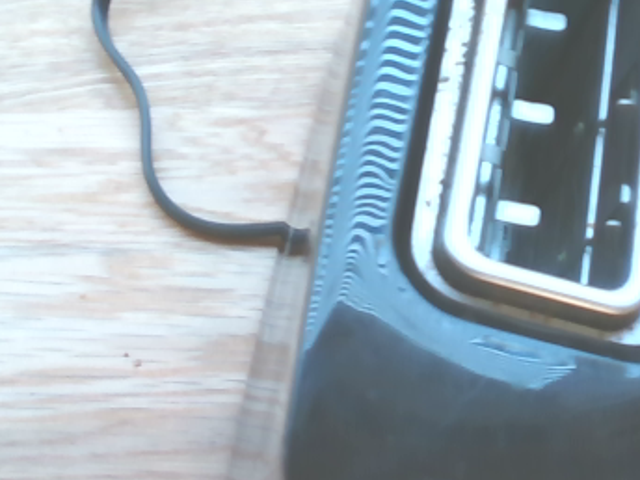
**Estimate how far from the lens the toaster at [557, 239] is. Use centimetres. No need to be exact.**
25 cm

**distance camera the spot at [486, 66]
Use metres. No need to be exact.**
0.22 m

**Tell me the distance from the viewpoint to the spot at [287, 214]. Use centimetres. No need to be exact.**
37 cm

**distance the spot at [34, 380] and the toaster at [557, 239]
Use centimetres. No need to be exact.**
17 cm

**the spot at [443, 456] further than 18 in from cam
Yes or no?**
no

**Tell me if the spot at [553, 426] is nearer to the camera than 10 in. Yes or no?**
yes

